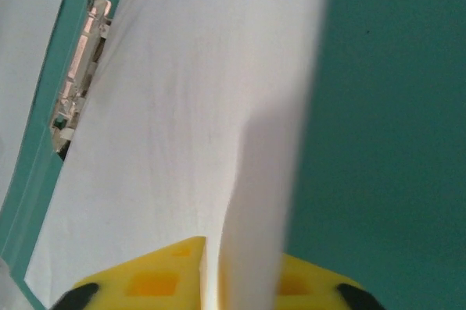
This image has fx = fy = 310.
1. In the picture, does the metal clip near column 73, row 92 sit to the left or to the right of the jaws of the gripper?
Left
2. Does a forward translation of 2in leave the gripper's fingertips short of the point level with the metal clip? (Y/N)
Y
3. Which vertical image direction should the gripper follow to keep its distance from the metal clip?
Down
